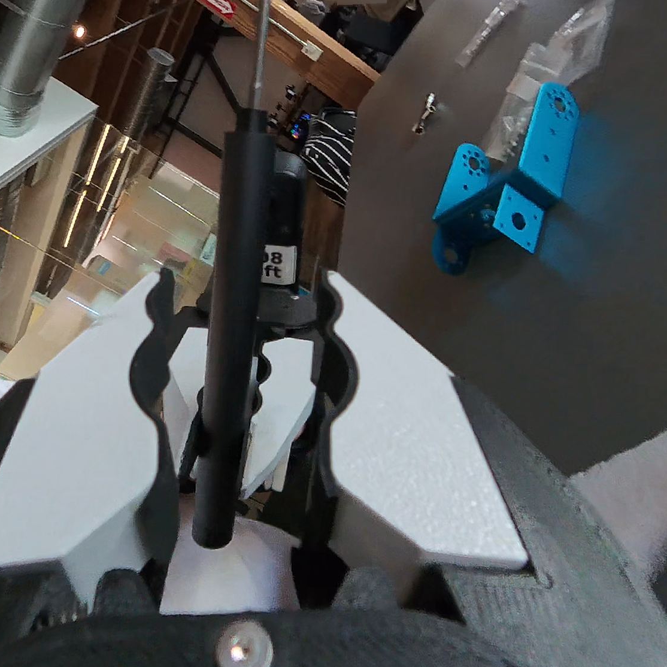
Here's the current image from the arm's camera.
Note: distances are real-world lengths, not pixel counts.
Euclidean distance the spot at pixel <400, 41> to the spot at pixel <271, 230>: 3113 mm
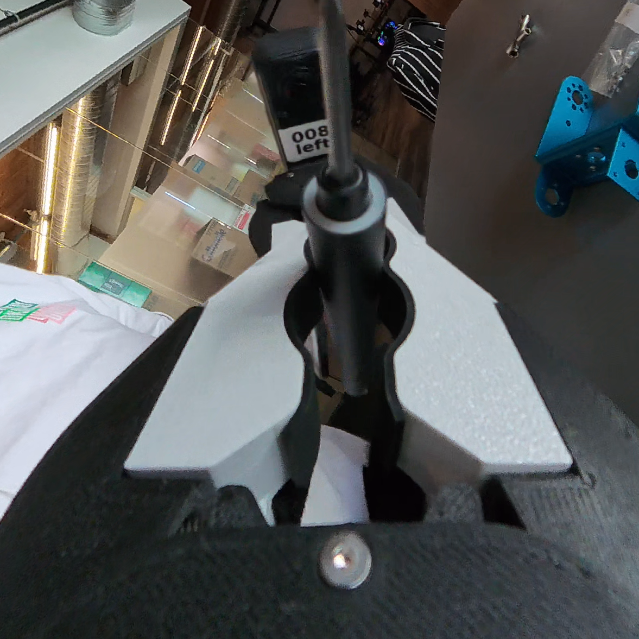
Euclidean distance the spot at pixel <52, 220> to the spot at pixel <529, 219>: 4853 mm
